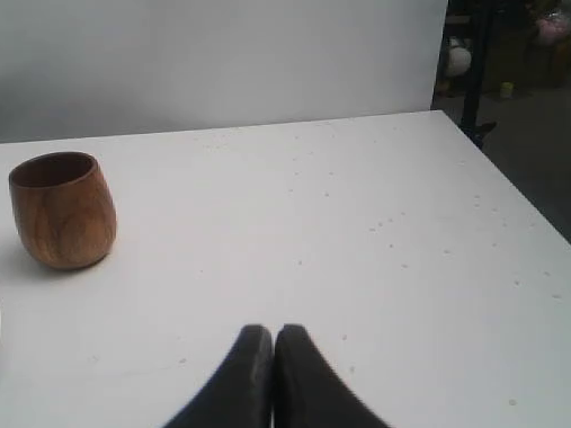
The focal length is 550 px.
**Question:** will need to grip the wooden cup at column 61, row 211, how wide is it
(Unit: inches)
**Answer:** The breadth of the wooden cup at column 61, row 211 is about 2.9 inches.

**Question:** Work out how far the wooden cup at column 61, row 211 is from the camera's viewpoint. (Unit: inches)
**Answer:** Judging by eye, the wooden cup at column 61, row 211 is 16.2 inches from the camera.

